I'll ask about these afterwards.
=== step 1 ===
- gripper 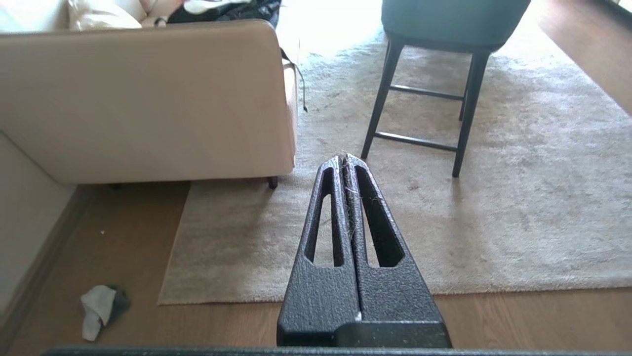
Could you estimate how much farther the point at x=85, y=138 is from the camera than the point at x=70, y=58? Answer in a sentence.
The additional distance from the camera to the point at x=85, y=138, beyond the point at x=70, y=58, is 0.198 m.
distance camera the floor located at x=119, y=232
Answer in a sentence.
The floor located at x=119, y=232 is at a depth of 1.163 m.
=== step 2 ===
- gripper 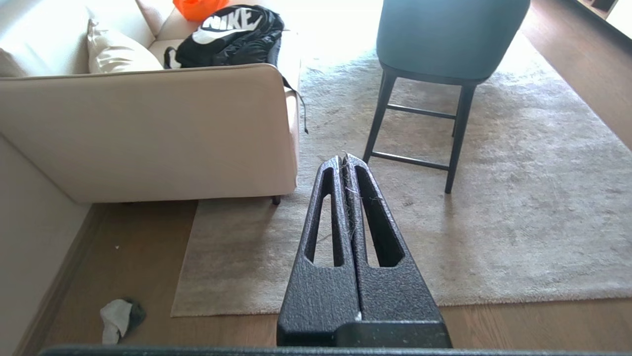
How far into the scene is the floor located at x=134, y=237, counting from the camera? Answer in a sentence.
The scene depth at the floor located at x=134, y=237 is 1.270 m.
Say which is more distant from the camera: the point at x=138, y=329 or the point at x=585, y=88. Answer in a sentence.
Of the point at x=138, y=329 and the point at x=585, y=88, the more remote from the camera is the point at x=585, y=88.
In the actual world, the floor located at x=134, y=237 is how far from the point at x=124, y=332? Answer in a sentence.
distance from the floor located at x=134, y=237 to the point at x=124, y=332 is roughly 0.378 m
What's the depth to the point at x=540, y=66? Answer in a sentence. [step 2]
From where the picture was taken, the point at x=540, y=66 is about 1.903 m away.
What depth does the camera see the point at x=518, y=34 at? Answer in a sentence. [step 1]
In camera coordinates, the point at x=518, y=34 has a depth of 1.949 m.
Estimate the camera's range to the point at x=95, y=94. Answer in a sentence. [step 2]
The camera's distance to the point at x=95, y=94 comes out to 0.828 m.
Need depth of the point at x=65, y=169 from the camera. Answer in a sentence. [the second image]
The point at x=65, y=169 has a depth from the camera of 1.045 m.
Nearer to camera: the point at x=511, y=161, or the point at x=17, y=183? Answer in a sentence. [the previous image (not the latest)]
Checking the point at x=511, y=161 against the point at x=17, y=183, the one with less depth is the point at x=17, y=183.
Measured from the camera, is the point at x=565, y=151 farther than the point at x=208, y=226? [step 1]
yes
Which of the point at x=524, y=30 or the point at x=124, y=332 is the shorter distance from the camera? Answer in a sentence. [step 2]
In the comparison between the point at x=524, y=30 and the point at x=124, y=332, the closer to the camera is the point at x=124, y=332.
